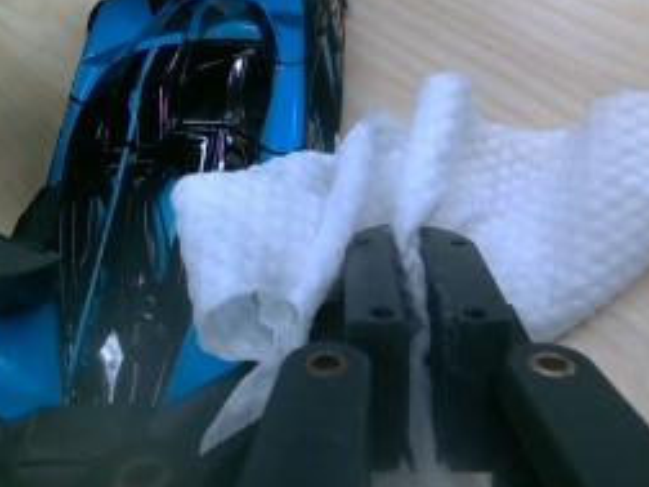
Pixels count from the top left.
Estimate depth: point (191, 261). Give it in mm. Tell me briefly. Point (191, 261) appears at a camera distance of 84 mm.
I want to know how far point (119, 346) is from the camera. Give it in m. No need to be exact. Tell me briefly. Relative to the camera, point (119, 346) sits at a depth of 0.09 m.
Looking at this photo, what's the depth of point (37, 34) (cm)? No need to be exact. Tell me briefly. From the lens, point (37, 34) is about 20 cm away.
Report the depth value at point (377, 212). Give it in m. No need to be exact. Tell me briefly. From the viewpoint of this photo, point (377, 212) is 0.10 m away.
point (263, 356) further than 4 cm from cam Yes.
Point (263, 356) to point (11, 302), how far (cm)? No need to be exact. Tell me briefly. Between point (263, 356) and point (11, 302), the distance is 5 cm.
